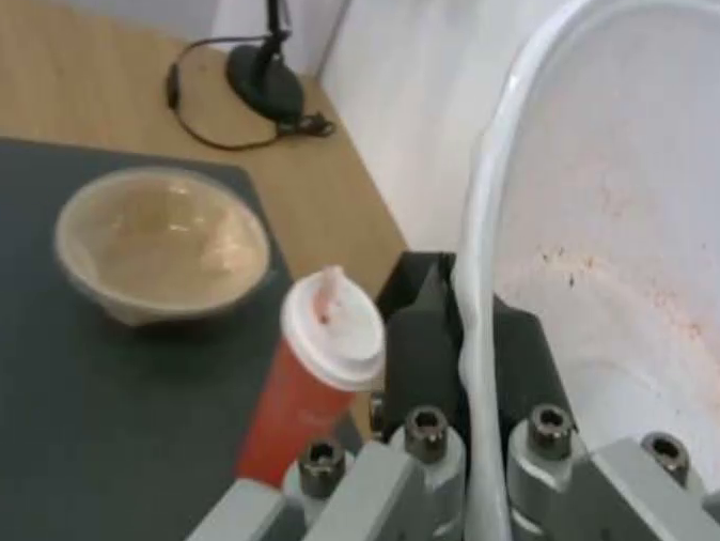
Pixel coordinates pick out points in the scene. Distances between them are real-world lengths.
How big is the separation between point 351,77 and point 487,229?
989 mm

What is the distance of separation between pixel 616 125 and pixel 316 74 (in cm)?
100.6

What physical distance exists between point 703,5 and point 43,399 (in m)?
0.525

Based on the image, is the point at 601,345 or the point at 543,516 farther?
the point at 601,345

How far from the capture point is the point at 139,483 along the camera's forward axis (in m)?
0.476

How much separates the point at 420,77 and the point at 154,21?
2.478ft

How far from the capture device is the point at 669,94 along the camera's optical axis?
170mm

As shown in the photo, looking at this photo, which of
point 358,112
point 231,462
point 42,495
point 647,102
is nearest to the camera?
point 647,102

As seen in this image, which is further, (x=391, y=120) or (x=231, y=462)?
(x=391, y=120)

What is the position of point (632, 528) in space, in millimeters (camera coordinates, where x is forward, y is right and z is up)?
(66, 37, -26)

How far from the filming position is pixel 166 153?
74.5 cm

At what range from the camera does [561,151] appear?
0.577 ft

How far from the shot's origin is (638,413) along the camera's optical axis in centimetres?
18.8

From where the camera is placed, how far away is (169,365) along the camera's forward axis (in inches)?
21.95

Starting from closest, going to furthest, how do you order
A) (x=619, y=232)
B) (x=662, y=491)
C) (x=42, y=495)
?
(x=662, y=491), (x=619, y=232), (x=42, y=495)

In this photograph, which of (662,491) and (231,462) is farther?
(231,462)

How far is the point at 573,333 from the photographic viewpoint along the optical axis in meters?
0.192

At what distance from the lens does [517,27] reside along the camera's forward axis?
30.39 inches

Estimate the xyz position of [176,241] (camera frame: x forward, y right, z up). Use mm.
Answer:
(621, -210, 25)

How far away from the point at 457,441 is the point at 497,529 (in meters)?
0.014

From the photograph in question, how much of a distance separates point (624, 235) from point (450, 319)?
0.116 metres

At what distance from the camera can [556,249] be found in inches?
7.56

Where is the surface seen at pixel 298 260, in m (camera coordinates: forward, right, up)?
(0.763, -0.087, 0.011)
